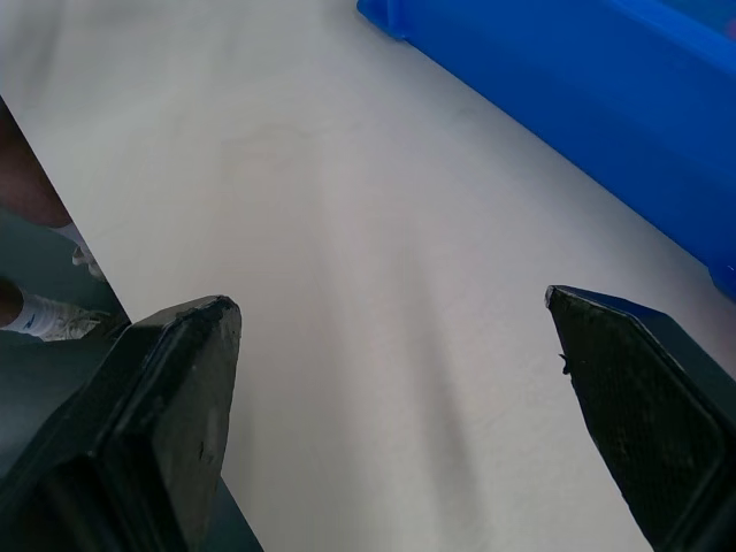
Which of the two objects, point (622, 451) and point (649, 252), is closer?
point (622, 451)

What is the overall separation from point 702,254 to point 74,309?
0.995 meters

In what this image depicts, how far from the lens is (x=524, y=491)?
0.538ft

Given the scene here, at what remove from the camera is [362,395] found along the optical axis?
18.6 centimetres

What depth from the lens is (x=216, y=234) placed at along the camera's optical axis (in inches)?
8.92

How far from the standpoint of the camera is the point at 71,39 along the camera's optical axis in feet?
1.016

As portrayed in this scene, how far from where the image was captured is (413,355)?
192 mm

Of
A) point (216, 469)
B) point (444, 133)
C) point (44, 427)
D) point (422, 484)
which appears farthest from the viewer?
point (444, 133)

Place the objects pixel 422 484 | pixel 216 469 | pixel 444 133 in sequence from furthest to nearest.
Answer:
1. pixel 444 133
2. pixel 422 484
3. pixel 216 469

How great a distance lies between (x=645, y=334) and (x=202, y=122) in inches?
10.07

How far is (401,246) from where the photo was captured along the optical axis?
0.215 m

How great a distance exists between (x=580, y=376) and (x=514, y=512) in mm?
101

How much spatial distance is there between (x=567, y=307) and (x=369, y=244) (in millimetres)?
134

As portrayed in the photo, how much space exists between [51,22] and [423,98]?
279mm

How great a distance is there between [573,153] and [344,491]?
18.8cm

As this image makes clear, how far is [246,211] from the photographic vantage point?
231 mm

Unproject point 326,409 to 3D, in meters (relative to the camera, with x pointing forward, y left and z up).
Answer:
(0.184, 0.018, -0.056)

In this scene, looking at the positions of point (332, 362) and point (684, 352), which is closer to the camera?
point (684, 352)

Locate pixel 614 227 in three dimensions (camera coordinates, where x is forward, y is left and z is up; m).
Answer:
(0.211, -0.116, 0.021)

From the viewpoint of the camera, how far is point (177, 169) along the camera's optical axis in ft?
0.808

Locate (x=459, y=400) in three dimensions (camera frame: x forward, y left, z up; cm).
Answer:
(18.2, -3.7, -5.2)

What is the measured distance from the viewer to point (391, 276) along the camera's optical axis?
0.209m

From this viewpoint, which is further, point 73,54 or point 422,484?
point 73,54
